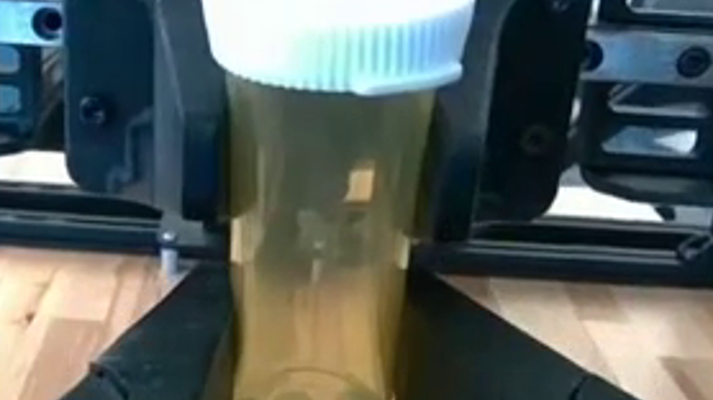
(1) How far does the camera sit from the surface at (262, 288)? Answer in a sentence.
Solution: It's 3.6 inches away.
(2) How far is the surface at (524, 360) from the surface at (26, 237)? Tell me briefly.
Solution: Approximately 22.5 inches.
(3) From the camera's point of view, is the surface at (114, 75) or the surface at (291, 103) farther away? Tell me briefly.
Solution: Farther: the surface at (114, 75)
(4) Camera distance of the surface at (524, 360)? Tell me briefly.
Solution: Estimated at 3.2 inches.
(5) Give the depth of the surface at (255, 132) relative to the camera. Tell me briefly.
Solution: About 3.4 inches from the camera.
